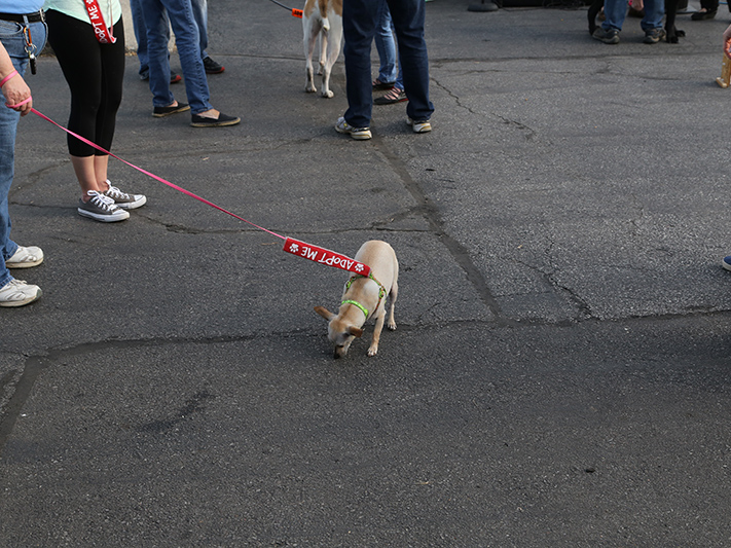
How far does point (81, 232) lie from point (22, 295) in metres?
0.99

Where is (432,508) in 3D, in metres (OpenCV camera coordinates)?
(0.23, 0.81, 2.49)

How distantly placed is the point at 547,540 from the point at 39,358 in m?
2.38

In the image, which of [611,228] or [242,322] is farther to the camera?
[611,228]

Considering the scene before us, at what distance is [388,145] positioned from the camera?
6358mm

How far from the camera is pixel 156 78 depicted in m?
6.99

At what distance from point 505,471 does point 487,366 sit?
70 cm

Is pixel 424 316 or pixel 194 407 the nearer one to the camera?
pixel 194 407

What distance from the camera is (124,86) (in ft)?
26.5

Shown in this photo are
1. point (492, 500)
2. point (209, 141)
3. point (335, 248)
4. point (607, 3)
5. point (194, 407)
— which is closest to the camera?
point (492, 500)

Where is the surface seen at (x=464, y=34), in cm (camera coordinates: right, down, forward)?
(148, -358, 1078)

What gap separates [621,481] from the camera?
103 inches

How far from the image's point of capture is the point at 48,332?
3.56m

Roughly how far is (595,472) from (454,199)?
2.85 meters

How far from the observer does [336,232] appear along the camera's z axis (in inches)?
184

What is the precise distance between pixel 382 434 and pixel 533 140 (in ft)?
14.0

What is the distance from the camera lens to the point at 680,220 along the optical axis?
481cm

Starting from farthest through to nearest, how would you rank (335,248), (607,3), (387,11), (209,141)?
(607,3) > (387,11) > (209,141) > (335,248)

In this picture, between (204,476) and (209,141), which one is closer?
(204,476)

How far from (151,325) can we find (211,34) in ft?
26.6

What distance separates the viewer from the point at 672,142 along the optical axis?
6354 millimetres

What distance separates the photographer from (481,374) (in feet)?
10.6

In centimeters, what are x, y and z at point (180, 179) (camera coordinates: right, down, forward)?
(-143, -73, 558)
